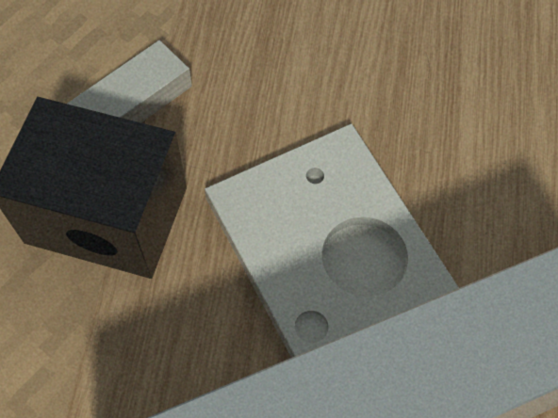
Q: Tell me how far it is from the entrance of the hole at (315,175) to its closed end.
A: About 0.4 inches.
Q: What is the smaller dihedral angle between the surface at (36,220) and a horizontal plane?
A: About 90 degrees.
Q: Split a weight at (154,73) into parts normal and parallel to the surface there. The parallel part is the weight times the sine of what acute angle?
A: About 0 degrees.
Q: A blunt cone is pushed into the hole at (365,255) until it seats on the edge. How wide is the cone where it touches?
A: About 1.9 inches.
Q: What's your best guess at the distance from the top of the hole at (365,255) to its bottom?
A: About 0.4 inches.
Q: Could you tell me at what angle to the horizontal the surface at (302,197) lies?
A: About 0 degrees.
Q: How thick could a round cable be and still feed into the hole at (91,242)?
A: About 1.1 inches.
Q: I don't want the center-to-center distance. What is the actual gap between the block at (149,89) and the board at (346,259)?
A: About 2.6 inches.
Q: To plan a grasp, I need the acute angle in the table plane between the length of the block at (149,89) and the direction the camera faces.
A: About 46 degrees.
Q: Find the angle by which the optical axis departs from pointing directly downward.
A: About 26 degrees.
